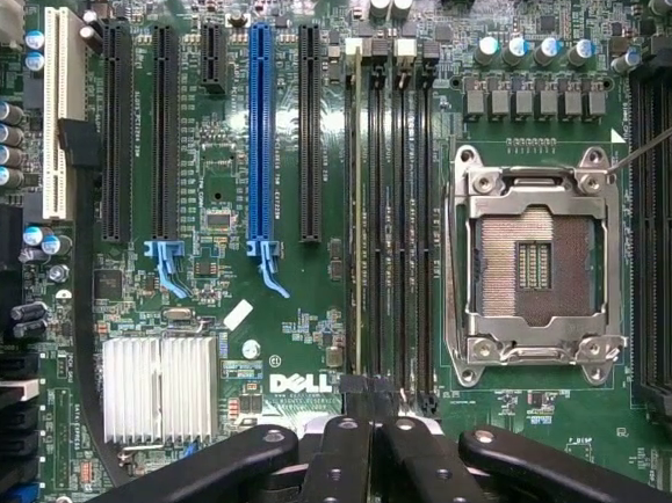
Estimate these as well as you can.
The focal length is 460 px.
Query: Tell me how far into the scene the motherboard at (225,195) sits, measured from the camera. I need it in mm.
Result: 197 millimetres
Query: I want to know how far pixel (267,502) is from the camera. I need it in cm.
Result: 9.3 centimetres
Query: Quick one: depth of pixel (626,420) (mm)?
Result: 196 millimetres
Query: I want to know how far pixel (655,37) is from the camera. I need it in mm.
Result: 192 millimetres
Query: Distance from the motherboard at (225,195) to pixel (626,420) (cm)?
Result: 19.9 centimetres
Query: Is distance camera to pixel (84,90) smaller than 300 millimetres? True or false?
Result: true
